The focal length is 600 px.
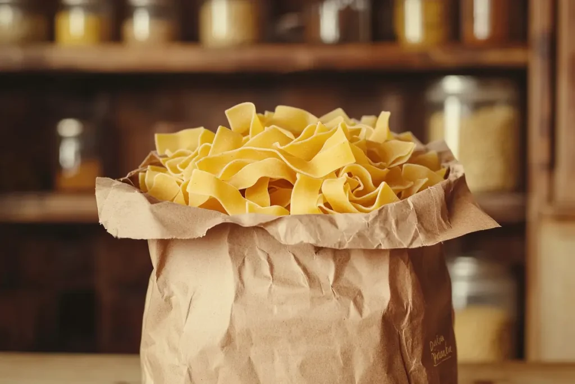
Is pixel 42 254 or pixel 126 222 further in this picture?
pixel 42 254

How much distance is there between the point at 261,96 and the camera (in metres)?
1.29

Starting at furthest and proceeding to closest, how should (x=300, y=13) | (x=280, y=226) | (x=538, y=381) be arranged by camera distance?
(x=300, y=13) → (x=538, y=381) → (x=280, y=226)

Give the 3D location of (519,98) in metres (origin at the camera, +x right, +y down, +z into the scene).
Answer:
(0.46, -0.19, 1.20)

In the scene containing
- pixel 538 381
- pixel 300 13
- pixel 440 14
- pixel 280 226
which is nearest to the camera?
pixel 280 226

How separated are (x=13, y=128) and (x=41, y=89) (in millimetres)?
104

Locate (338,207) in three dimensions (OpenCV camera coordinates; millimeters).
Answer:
(32, 9, 374)

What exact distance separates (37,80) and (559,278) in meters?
1.10

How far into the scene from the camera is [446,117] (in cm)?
105

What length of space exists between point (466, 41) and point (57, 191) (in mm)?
795

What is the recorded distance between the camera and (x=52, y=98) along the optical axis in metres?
1.32

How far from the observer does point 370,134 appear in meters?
0.47

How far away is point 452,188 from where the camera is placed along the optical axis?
0.39 m

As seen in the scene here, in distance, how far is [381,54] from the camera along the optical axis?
40.4 inches

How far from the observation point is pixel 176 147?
491 mm

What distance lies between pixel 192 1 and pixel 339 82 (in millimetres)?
352

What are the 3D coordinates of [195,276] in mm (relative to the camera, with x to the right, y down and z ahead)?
(-56, 51, 364)

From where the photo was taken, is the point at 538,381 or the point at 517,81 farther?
the point at 517,81

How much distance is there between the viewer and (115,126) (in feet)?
4.29

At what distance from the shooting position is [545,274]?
3.39 ft

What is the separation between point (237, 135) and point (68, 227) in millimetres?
1016

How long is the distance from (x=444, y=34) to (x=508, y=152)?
0.23 meters

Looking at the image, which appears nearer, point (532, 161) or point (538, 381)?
point (538, 381)
